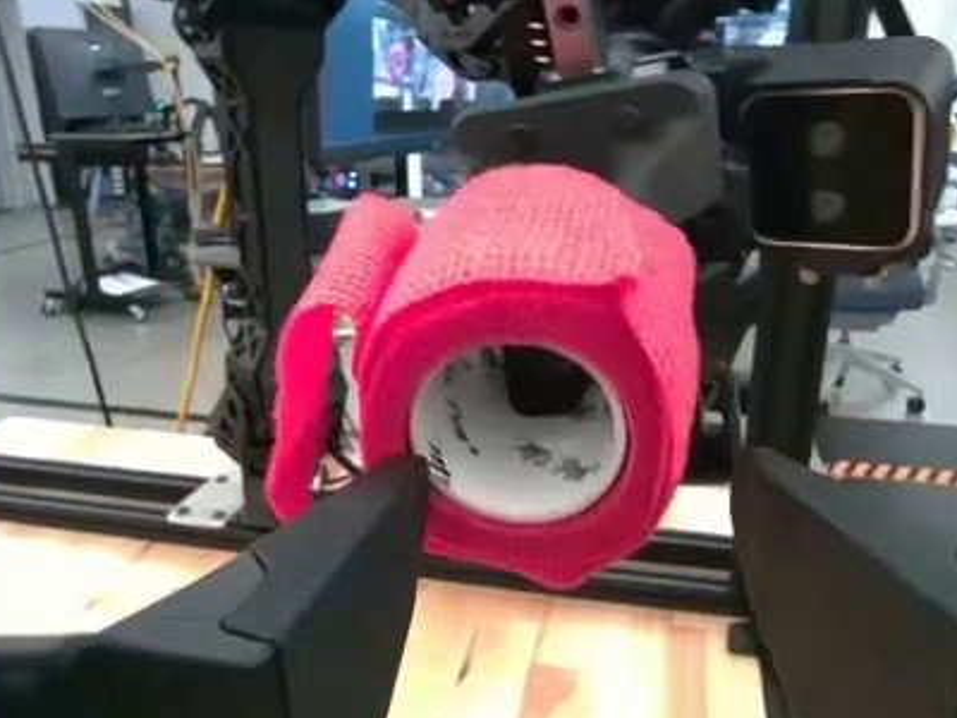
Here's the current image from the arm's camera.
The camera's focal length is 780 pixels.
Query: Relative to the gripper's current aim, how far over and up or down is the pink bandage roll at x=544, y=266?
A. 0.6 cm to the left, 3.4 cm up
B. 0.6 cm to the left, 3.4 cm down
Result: A. 0.6 cm to the left, 3.4 cm up
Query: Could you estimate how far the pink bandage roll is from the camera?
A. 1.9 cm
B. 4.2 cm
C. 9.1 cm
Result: C. 9.1 cm
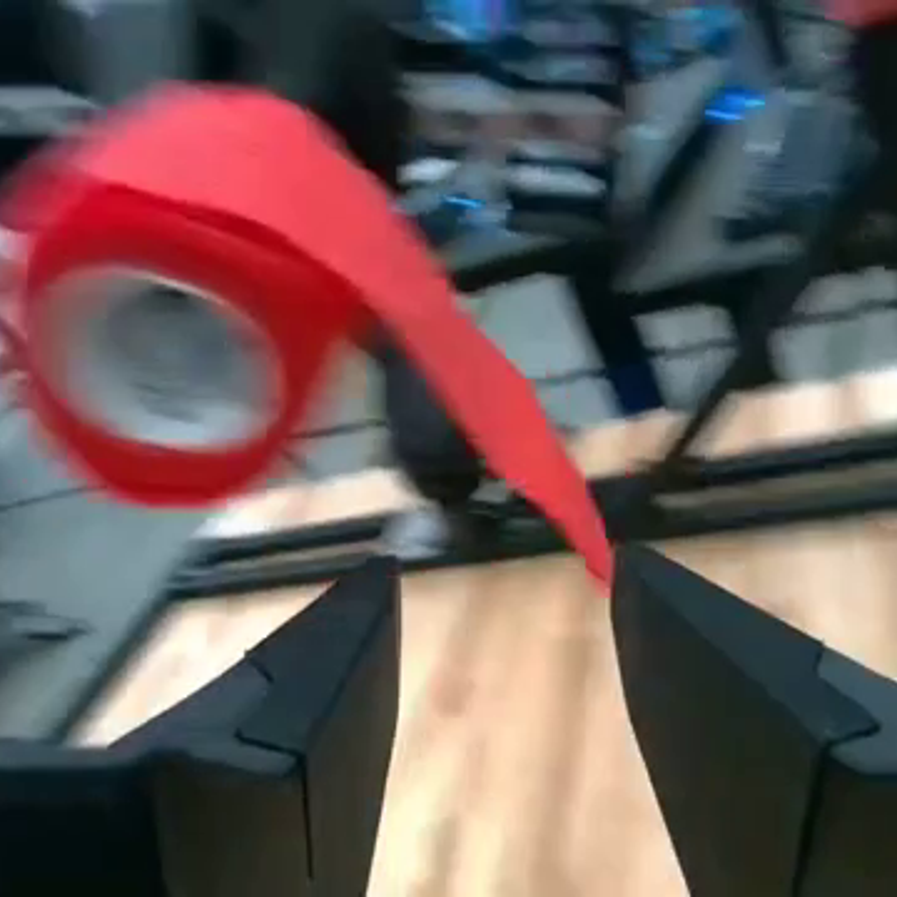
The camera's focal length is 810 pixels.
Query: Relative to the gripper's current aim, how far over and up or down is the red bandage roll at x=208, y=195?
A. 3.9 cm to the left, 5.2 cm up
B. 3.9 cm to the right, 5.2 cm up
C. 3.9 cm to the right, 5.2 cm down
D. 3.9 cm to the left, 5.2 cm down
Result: A. 3.9 cm to the left, 5.2 cm up
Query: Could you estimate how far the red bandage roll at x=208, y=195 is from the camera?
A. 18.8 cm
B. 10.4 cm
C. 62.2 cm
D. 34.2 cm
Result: B. 10.4 cm
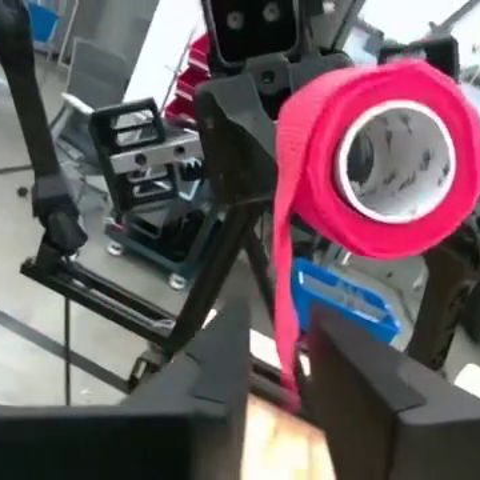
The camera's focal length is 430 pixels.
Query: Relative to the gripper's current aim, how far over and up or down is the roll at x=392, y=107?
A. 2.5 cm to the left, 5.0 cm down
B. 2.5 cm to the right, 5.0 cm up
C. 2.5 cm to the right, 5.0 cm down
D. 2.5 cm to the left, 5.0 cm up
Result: B. 2.5 cm to the right, 5.0 cm up
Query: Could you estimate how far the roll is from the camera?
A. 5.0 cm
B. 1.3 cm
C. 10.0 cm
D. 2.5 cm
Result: C. 10.0 cm
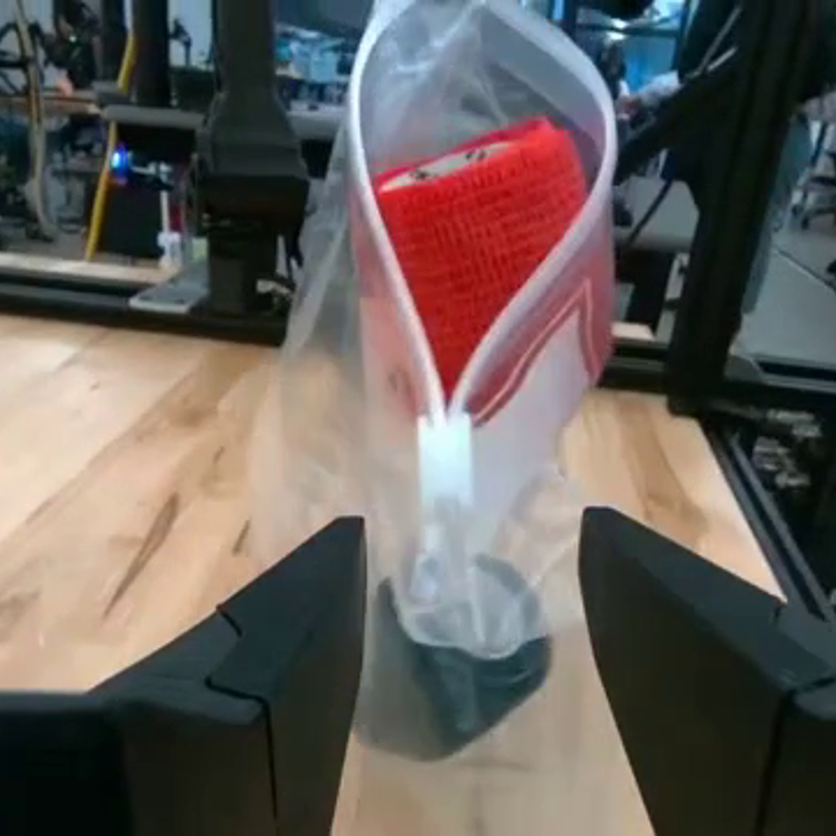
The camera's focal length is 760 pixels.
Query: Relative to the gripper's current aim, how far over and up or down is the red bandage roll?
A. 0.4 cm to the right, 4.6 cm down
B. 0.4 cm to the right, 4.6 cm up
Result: B. 0.4 cm to the right, 4.6 cm up
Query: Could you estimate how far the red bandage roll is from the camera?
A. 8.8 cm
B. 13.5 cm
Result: B. 13.5 cm
